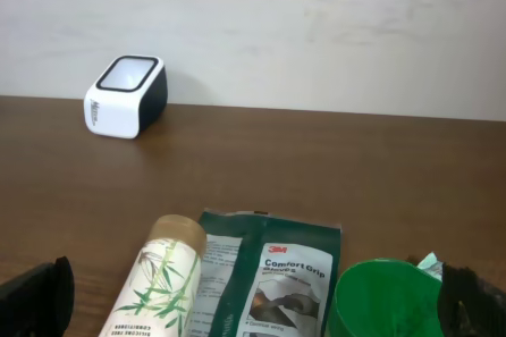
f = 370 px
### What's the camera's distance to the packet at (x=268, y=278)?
It's about 28.9 cm away.

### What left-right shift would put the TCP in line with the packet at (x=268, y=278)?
Probably 1.6 cm to the right.

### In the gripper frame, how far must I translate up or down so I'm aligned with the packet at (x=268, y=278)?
Shift 13.9 cm down.

